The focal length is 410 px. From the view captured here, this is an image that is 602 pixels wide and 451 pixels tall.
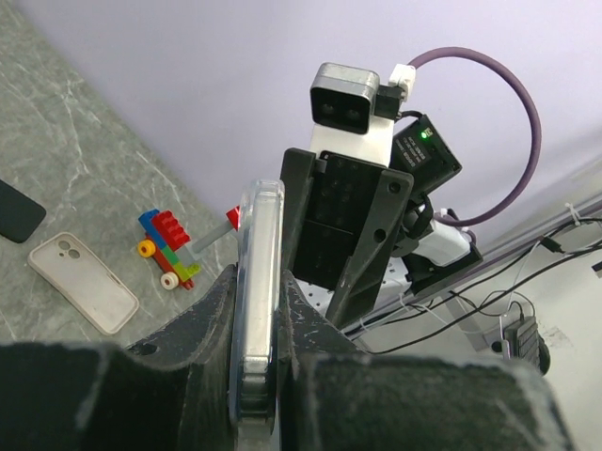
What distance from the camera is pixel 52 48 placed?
76.1 cm

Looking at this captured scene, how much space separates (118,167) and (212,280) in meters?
0.27

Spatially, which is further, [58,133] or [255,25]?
[255,25]

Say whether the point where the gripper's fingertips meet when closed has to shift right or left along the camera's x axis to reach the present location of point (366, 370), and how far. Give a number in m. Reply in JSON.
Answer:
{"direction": "right", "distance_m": 0.020}

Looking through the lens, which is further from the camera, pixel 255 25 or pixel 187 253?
pixel 255 25

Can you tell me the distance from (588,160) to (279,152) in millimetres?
583

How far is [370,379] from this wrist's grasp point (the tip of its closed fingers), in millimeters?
117

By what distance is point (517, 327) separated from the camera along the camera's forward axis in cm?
69.9

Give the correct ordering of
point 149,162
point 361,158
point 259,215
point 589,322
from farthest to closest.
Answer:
point 589,322, point 149,162, point 361,158, point 259,215

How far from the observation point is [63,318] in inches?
19.48

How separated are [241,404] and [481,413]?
2.95 inches

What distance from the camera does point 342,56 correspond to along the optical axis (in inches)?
28.66

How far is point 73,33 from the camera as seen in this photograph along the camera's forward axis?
78.0 centimetres

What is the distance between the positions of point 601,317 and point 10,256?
1253 mm

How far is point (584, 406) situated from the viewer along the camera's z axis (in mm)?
1194

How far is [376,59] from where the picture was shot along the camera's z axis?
725mm

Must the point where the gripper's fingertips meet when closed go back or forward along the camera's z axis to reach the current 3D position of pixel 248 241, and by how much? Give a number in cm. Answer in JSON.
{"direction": "back", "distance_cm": 3.5}

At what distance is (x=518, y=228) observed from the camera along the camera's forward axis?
823 mm

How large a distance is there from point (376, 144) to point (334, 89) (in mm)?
50

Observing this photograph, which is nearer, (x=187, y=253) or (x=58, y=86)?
(x=187, y=253)

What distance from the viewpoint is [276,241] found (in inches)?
4.51

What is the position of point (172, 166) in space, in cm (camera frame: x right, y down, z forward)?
(-28.3, -13.0, 88.2)

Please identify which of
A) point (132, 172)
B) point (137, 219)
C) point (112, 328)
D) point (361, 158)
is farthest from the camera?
point (132, 172)

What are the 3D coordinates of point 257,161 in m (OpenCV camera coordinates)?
(-0.092, -0.134, 0.846)

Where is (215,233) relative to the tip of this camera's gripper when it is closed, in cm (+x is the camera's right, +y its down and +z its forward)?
(-11.5, -0.6, 46.2)

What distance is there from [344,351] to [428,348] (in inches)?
40.75

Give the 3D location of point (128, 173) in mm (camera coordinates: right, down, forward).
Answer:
(-320, -97, 734)
